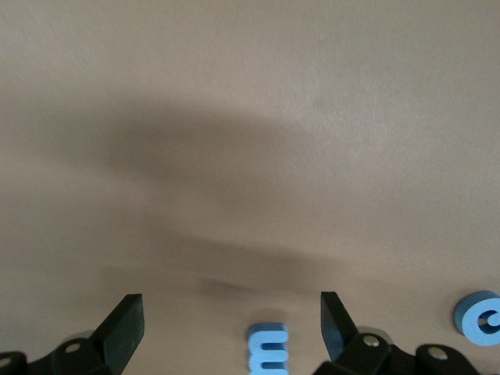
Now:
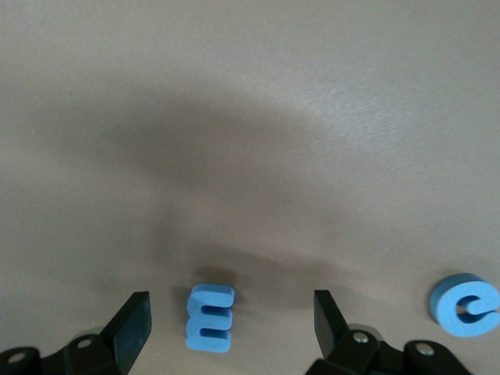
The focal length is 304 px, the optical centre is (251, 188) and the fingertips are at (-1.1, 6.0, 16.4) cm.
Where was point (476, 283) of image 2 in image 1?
[494, 299]
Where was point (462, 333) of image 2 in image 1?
[486, 343]
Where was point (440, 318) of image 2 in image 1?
[465, 331]
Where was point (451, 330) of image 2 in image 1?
[476, 340]
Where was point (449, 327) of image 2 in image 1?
[473, 338]
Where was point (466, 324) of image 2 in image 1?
[487, 335]
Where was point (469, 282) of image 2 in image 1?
[487, 299]
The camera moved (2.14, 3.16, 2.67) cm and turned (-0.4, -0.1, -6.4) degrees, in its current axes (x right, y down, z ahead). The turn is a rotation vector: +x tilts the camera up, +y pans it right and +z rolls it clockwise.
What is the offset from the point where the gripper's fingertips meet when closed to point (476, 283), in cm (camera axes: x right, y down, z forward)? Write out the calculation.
Same point in image 1: (494, 299)
Lens distortion: small
Corrected for the turn = (494, 299) rotated by (0.4, 0.1, 6.4) degrees = (480, 323)
Disparity in y = 323 − 283 = 40 px
Pixels from centre = 323 − 188 = 135 px
Depth = (focal length × move down − pixels from centre × move ahead) / disparity = (304 × 3.16 − 135 × 2.67) / 40 = (960.64 − 360.45) / 40 = 600.19 / 40 = 15.0 cm
Right of the camera ≈ 11.3 cm
Down from the camera ≈ 4.7 cm
Offset = (right, down, depth) − fingertips = (11.3, 4.7, 15.0) − (-1.1, 6.0, 16.4) = (12.4, -1.3, -1.4) cm
Between the fingers? no
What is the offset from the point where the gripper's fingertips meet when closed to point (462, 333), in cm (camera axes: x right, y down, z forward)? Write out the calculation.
Same point in image 1: (486, 343)
Lens distortion: small
Corrected for the turn = (486, 343) rotated by (0.4, 0.1, 6.4) degrees = (467, 366)
Disparity in y = 366 − 333 = 33 px
Pixels from centre = 366 − 188 = 178 px
Depth = (focal length × move down − pixels from centre × move ahead) / disparity = (304 × 3.16 − 178 × 2.67) / 33 = (960.64 − 475.26) / 33 = 485.38 / 33 = 14.7 cm
Right of the camera ≈ 10.4 cm
Down from the camera ≈ 7.1 cm
Offset = (right, down, depth) − fingertips = (10.4, 7.1, 14.7) − (-1.1, 6.0, 16.4) = (11.5, 1.1, -1.7) cm
Between the fingers? no
